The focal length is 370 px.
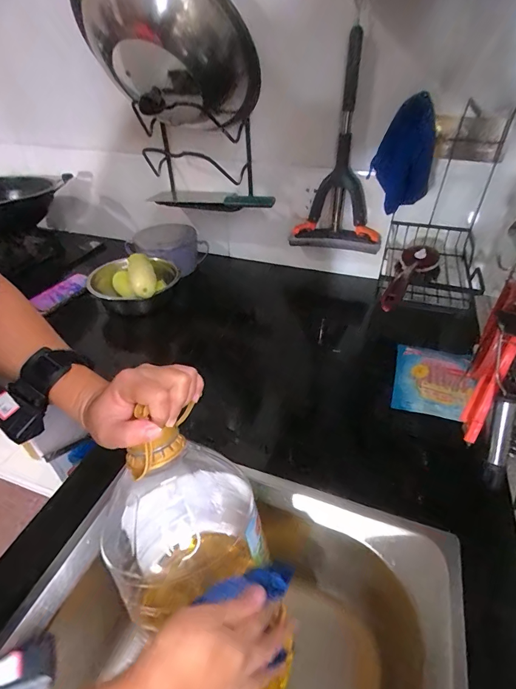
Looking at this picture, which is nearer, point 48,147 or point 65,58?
point 65,58

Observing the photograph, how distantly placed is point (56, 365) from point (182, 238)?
0.552 metres

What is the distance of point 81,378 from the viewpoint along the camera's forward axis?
37.8 cm

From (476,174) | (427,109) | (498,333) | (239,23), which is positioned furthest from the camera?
(476,174)

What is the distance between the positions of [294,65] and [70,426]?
923 mm

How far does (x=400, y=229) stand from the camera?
2.571 ft

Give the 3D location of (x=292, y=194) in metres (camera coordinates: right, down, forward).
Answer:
(0.077, -0.331, 0.811)

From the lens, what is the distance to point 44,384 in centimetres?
36.7

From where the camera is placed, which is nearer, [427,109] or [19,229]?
[427,109]

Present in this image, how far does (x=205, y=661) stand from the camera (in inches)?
11.23

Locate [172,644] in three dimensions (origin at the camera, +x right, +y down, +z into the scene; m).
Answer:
(-0.066, 0.233, 0.284)

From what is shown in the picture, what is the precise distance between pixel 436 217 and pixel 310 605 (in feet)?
2.651

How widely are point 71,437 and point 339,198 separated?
2.758 feet

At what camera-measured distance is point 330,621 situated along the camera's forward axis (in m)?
0.486

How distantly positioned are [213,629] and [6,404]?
277mm

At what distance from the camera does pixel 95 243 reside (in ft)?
3.335

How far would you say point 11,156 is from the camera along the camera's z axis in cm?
100.4

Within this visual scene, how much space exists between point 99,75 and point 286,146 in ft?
1.471

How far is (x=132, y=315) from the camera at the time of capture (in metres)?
0.739

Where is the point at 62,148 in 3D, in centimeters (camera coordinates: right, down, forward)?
(-51.3, -51.3, 95.9)

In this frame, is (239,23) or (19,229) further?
(19,229)

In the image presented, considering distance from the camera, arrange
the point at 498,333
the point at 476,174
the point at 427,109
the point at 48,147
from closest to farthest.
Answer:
1. the point at 498,333
2. the point at 427,109
3. the point at 476,174
4. the point at 48,147

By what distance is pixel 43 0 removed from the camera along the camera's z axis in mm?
797
